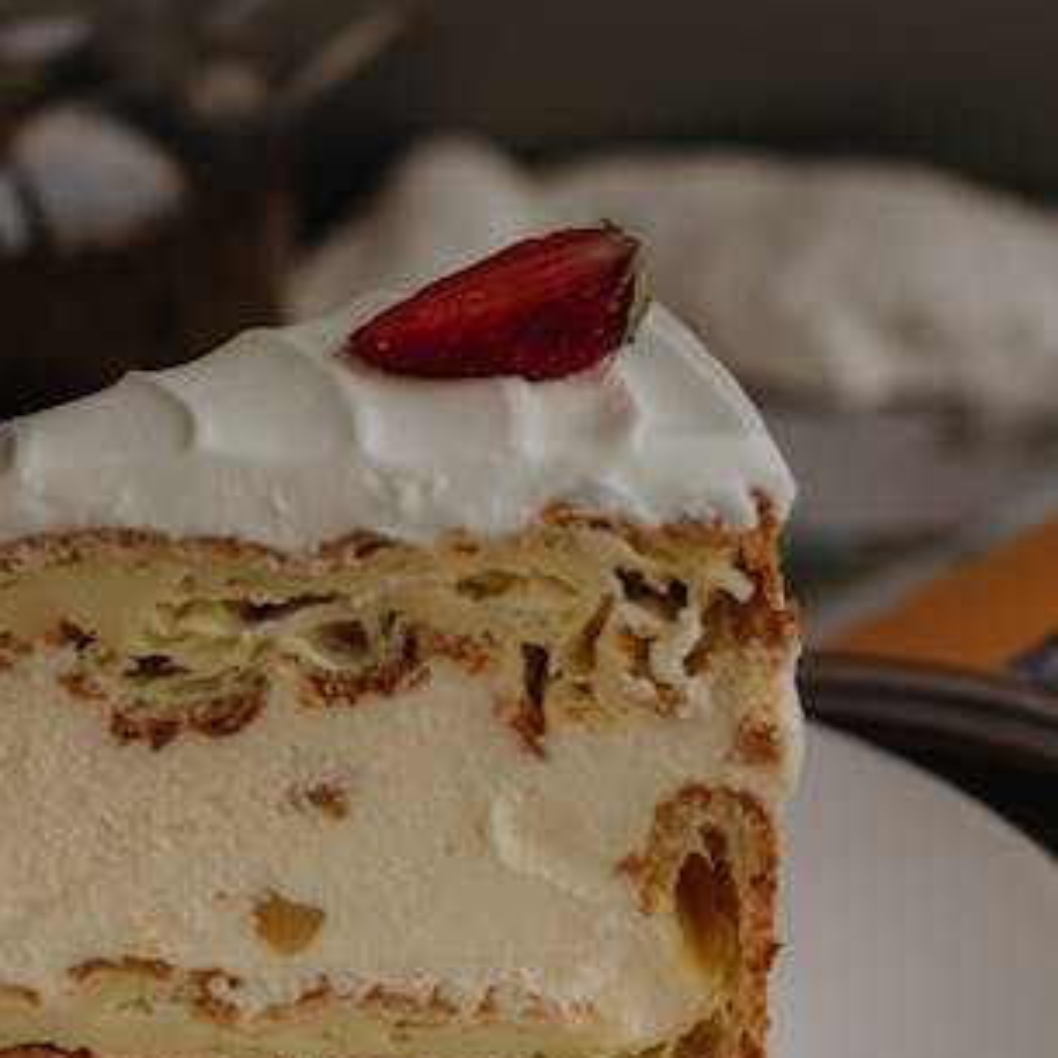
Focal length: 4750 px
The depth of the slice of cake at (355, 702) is 55 centimeters.
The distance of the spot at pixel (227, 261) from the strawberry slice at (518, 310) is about 15 centimeters.
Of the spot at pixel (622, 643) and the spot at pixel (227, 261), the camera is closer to the spot at pixel (622, 643).
